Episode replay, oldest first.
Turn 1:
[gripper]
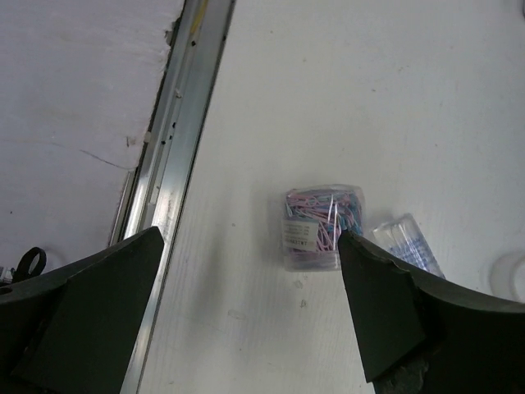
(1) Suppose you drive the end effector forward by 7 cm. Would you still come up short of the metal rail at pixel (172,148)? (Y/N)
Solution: Y
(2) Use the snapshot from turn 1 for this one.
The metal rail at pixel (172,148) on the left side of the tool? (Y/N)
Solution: Y
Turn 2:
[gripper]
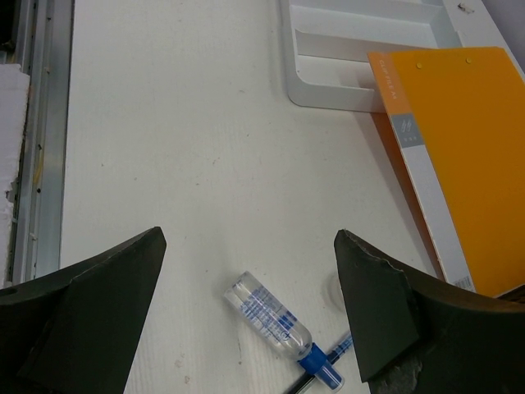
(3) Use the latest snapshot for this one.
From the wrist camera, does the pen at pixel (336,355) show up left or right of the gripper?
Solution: The side of the gripper that the pen at pixel (336,355) is on is the right.
